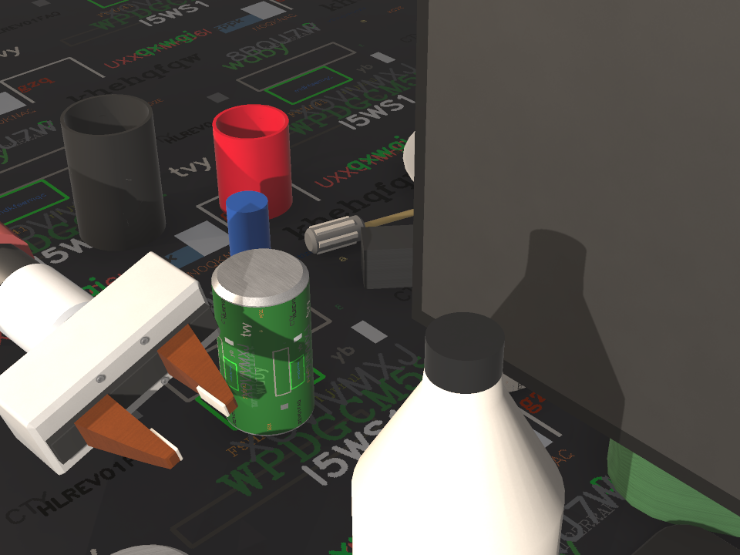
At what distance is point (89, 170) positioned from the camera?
1025 millimetres

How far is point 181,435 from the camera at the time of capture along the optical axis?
0.875m

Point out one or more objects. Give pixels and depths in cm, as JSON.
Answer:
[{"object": "can", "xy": [265, 339], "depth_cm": 81.9}]

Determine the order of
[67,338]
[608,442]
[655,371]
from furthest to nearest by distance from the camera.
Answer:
[608,442] > [67,338] > [655,371]

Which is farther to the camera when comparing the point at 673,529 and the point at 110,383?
the point at 673,529

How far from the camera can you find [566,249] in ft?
2.125

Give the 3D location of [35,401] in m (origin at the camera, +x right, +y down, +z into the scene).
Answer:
(-0.190, 0.071, 0.696)

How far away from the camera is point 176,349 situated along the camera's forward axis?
2.373 feet

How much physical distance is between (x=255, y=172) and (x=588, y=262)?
0.496 m

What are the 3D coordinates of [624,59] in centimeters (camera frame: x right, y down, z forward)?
(11.8, -10.1, 56.9)

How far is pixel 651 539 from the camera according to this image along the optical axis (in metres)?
0.779

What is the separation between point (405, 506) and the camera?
476mm

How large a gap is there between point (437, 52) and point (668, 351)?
0.199m

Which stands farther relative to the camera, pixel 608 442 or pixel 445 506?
pixel 608 442

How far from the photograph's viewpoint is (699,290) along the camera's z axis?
1.943 ft

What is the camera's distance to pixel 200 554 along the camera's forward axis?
0.784m

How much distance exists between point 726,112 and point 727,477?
0.653 ft

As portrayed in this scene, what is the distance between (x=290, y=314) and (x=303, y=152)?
42.1cm
